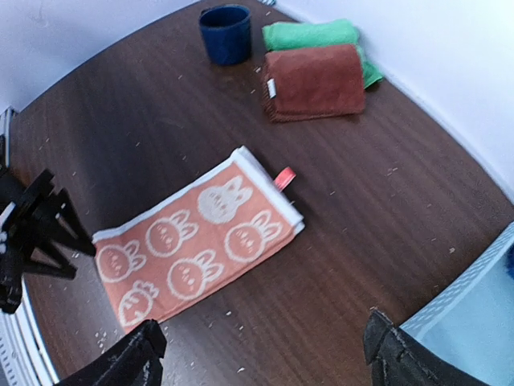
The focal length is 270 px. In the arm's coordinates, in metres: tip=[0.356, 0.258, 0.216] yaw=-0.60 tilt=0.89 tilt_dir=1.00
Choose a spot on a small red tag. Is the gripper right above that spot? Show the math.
Small red tag: at (286, 176)
Where the gripper would land: (272, 326)
Offset right in the picture: about 0.021 m
Offset up in the picture: about 0.173 m
Picture right, in the arm's axes = (cos(yaw), sin(yaw)) = (cos(-0.60), sin(-0.60)) = (0.825, -0.565)
Picture up, in the arm's axes = (-sin(yaw), cos(yaw)) = (0.565, 0.825)
Move = offset right * picture right + offset up * picture up = 0.021 * (0.825, -0.565) + 0.173 * (0.565, 0.825) = (0.115, 0.131) m
Goal = tip + move = (0.356, 0.258) + (0.115, 0.131) = (0.471, 0.389) m
Distance to move = sqrt(0.115^2 + 0.131^2) = 0.174 m
Lined up (within 0.02 m)? 0.174 >= 0.02, so no
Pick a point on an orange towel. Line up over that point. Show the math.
Orange towel: at (182, 249)
Where the gripper would land: (272, 326)
Offset right in the picture: about -0.103 m
Offset up in the picture: about 0.087 m
Picture right, in the arm's axes = (cos(yaw), sin(yaw)) = (cos(-0.60), sin(-0.60)) = (0.825, -0.565)
Picture up, in the arm's axes = (-sin(yaw), cos(yaw)) = (0.565, 0.825)
Move = offset right * picture right + offset up * picture up = -0.103 * (0.825, -0.565) + 0.087 * (0.565, 0.825) = (-0.036, 0.130) m
Goal = tip + move = (0.356, 0.258) + (-0.036, 0.130) = (0.320, 0.388) m
Distance to move = sqrt((-0.036)^2 + 0.130^2) = 0.135 m
Lined up before moving (within 0.02 m)? 0.135 >= 0.02, so no
